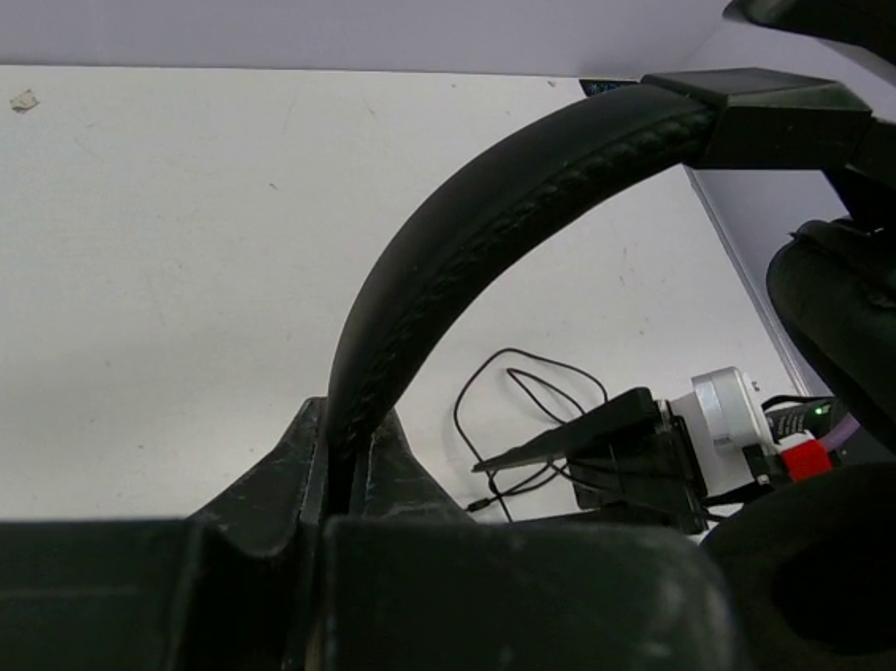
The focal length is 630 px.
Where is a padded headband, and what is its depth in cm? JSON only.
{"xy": [595, 148], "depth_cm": 9.0}
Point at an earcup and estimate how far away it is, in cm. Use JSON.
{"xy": [806, 559], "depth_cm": 15.4}
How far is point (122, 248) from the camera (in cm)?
60.5
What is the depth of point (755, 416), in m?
0.315
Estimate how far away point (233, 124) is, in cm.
69.7
